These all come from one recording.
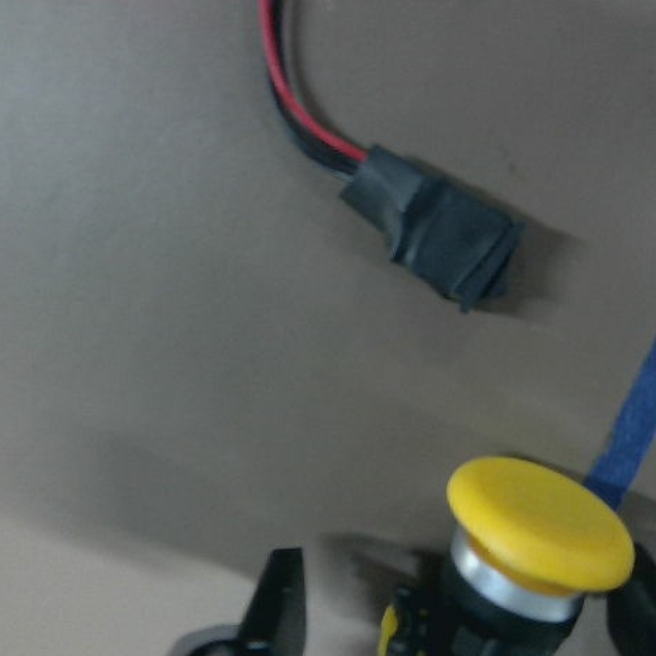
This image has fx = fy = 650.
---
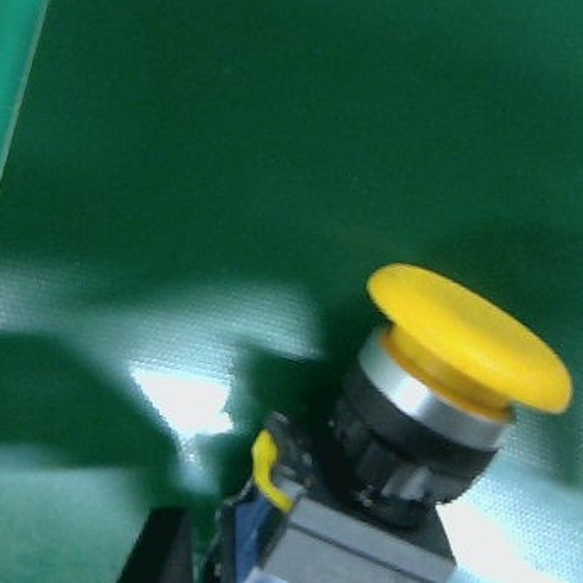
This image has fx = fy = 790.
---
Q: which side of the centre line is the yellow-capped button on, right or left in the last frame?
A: right
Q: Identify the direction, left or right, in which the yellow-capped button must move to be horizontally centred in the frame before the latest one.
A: left
